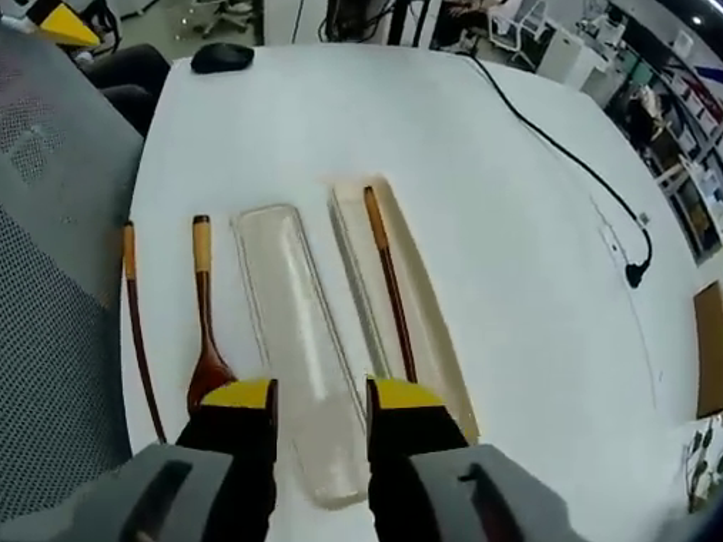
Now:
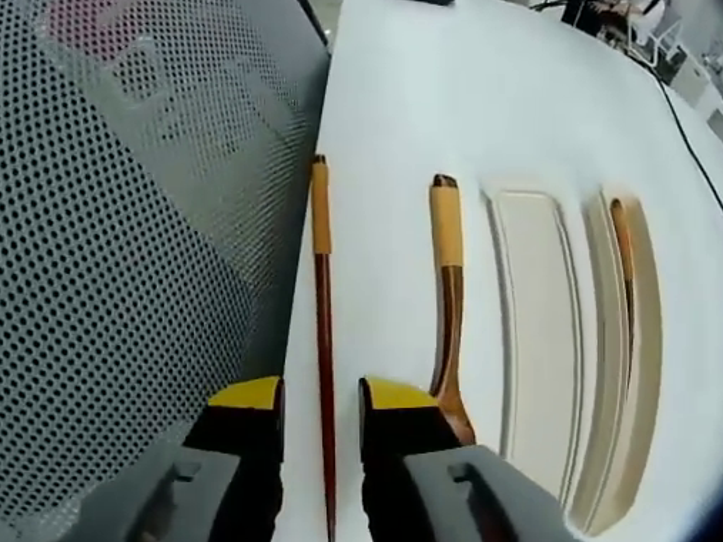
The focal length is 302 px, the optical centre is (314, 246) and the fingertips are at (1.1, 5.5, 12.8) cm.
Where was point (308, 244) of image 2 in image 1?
[124, 274]
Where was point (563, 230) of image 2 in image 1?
[302, 226]
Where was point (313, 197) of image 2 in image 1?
[125, 247]
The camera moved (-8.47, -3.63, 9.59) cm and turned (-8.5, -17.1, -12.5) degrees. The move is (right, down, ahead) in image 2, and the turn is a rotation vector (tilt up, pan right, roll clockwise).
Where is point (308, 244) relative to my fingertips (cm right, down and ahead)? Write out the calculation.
Match in image 1: (124, 274)
Lens distortion: too large to triangulate
Depth ≈ 15.8 cm
Right of the camera = (x − centre x) × depth / focal length = (308 − 314) × 15.8 / 302 = -0.3 cm
Down from the camera = (y − centre y) × depth / focal length = (244 − 246) × 15.8 / 302 = -0.1 cm
Offset = (right, down, depth) − fingertips = (-0.3, -0.1, 15.8) − (1.1, 5.5, 12.8) = (-1.4, -5.6, 3.0) cm
Would the fingertips close on that exact spot? no
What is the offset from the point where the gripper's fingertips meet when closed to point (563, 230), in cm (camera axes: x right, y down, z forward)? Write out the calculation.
Match in image 1: (302, 226)
Lens distortion: too large to triangulate
Depth ≈ 14.2 cm
Right of the camera ≈ 15.8 cm
Down from the camera ≈ -1.0 cm
Offset = (right, down, depth) − fingertips = (15.8, -1.0, 14.2) − (1.1, 5.5, 12.8) = (14.7, -6.5, 1.4) cm
Would the fingertips close on that exact spot? no
